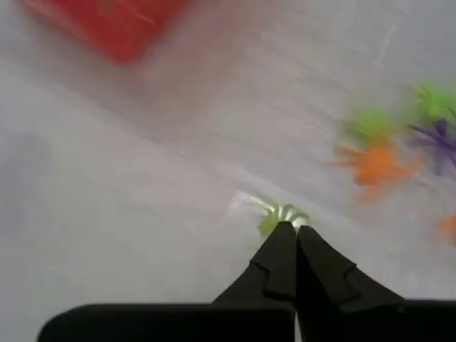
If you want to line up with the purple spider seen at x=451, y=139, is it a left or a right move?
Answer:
Right
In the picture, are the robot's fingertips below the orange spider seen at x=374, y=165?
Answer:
Yes
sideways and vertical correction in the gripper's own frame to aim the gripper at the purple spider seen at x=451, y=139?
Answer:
Right by 2.5 inches and up by 1.0 inches
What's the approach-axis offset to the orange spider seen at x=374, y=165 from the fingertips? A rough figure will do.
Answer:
1 inch
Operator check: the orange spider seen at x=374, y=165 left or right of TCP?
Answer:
Right
